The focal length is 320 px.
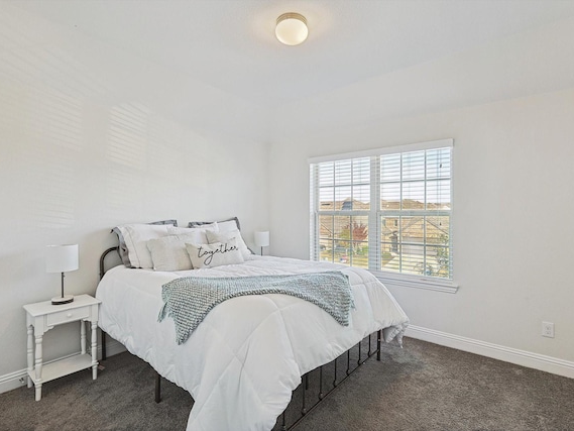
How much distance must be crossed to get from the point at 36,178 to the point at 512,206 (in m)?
3.92

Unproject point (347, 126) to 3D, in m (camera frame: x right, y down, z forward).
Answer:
(0.73, -1.06, 3.82)

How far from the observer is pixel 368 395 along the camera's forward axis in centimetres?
224

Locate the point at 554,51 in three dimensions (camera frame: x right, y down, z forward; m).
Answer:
(1.97, -1.20, 2.28)

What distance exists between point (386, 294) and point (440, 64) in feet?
6.64

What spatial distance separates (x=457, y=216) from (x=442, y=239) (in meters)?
0.28

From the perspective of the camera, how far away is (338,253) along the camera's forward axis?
13.3 ft

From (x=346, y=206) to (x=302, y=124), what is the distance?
118 cm

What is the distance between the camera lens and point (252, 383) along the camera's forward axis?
1.52 m

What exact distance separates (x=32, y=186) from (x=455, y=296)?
3757mm

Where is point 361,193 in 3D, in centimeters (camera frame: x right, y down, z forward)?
(89, -26, 380)

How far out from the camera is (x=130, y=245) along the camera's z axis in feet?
9.44

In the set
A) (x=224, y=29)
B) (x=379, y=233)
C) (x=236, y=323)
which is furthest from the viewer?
(x=379, y=233)

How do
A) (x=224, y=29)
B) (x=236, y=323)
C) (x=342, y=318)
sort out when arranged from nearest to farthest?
(x=236, y=323)
(x=342, y=318)
(x=224, y=29)

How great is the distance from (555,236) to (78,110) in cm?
410

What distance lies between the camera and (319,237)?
424 centimetres

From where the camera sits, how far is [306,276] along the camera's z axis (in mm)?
2320

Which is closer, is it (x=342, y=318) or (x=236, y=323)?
(x=236, y=323)

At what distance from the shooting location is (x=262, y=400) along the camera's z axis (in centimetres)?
148

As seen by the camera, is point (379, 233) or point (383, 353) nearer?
point (383, 353)

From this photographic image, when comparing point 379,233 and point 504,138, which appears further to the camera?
point 379,233

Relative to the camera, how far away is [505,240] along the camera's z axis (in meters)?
2.79

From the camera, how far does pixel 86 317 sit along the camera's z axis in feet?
8.28
